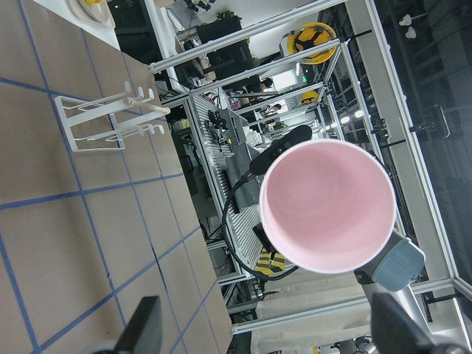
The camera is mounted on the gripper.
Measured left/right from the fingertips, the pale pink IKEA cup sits 0.071 metres right.
